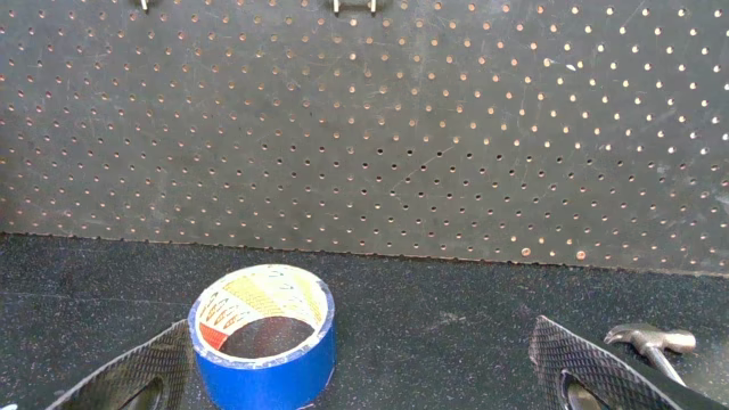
**Question:** Always grabbing the rightmost remaining item in view, which of the tape roll located at (279,380) or the hammer located at (649,339) gets picked second?
**Answer:** the tape roll

**Question:** If the camera image is displayed rotated a half-turn, which side, right or left, would the tape roll located at (279,380) be on relative to the hammer located at (649,339)?
**Answer:** right

